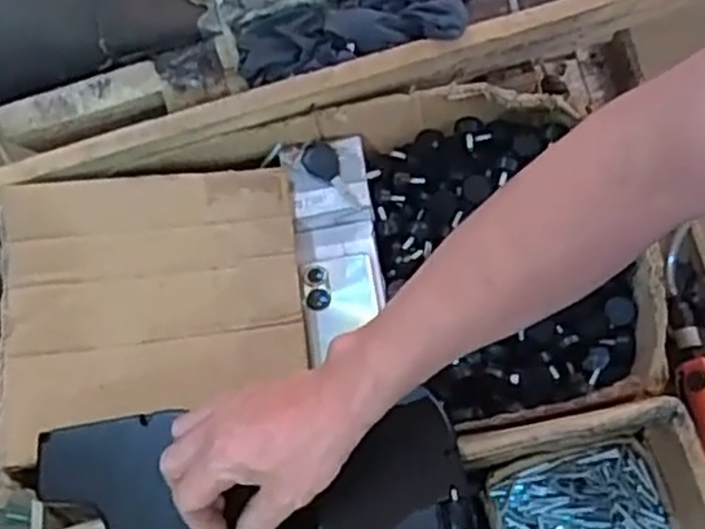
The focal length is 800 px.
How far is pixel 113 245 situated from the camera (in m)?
0.762

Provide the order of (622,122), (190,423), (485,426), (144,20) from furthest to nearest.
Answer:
(144,20) → (485,426) → (190,423) → (622,122)

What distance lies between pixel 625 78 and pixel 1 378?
0.773m

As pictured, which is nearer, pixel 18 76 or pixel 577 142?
pixel 577 142

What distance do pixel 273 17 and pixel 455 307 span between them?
441 millimetres

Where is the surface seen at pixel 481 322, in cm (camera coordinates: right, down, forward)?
(8.4, 3.7, 51.5)

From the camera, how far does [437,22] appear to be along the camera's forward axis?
0.762m

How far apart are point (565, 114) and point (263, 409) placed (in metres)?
0.422

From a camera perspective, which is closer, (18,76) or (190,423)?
(190,423)

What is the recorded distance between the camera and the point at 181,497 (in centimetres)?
55.6

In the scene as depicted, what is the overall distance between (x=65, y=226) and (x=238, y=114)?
190 mm

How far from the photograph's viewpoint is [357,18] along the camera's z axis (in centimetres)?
79.0

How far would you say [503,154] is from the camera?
80.3 cm

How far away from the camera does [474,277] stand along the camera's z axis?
498mm

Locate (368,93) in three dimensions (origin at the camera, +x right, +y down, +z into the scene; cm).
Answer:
(1.6, -17.1, 80.1)

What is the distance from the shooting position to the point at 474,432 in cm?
63.8

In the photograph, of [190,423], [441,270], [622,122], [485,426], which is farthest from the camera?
[485,426]

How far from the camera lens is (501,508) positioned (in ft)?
2.360

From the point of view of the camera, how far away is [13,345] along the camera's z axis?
723mm

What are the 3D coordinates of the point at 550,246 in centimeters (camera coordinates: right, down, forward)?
(12.0, -1.1, 47.6)

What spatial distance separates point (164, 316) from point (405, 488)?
0.912 feet

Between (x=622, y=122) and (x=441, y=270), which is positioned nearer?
(x=622, y=122)

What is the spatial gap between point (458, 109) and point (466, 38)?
0.235 feet
